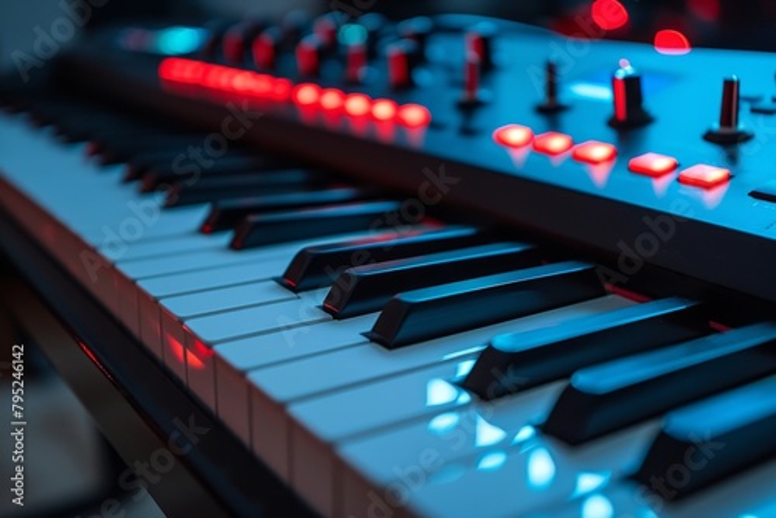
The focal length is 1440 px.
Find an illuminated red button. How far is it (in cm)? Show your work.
Pixel: (705, 176)
Endpoints: (679, 179), (730, 176)
Span in pixels = √((730 - 679)² + (179 - 176)²) = 51 px
True span ≈ 1.8 cm
Depth = focal length · true span / span in pixels = 1440 · 1.8 / 51 = 50.8 cm
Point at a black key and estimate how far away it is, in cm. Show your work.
Pixel: (582, 345)
Endpoints: (464, 382), (700, 310)
Span in pixels = √((700 - 464)² + (382 - 310)²) = 247 px
True span ≈ 7.6 cm
Depth = focal length · true span / span in pixels = 1440 · 7.6 / 247 = 44.3 cm
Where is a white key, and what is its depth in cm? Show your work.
Pixel: (363, 371)
Endpoints: (252, 421), (615, 296)
Span in pixels = √((615 - 252)² + (421 - 296)²) = 384 px
True span ≈ 11.9 cm
Depth = focal length · true span / span in pixels = 1440 · 11.9 / 384 = 44.6 cm
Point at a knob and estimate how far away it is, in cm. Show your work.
Pixel: (728, 117)
Endpoints: (727, 143), (733, 76)
Span in pixels = √((733 - 727)² + (143 - 76)²) = 67 px
True span ≈ 2.5 cm
Depth = focal length · true span / span in pixels = 1440 · 2.5 / 67 = 53.7 cm
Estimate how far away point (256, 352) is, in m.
0.465
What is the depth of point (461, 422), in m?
0.416
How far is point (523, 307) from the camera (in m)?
0.497
